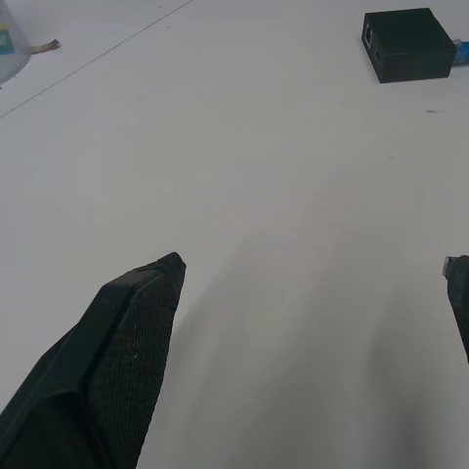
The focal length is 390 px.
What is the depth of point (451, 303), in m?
0.098
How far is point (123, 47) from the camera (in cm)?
28.9
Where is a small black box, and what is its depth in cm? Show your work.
Location: (408, 46)
Edges: (365, 48), (452, 41)
Span in the image = √((452 − 365)² + (48 − 41)²) = 87 px
Actual span ≈ 5.3 cm
Distance = focal length × actual span ÷ span in the image = 390 × 5.3 ÷ 87 = 23.8 cm
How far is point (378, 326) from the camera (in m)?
0.144
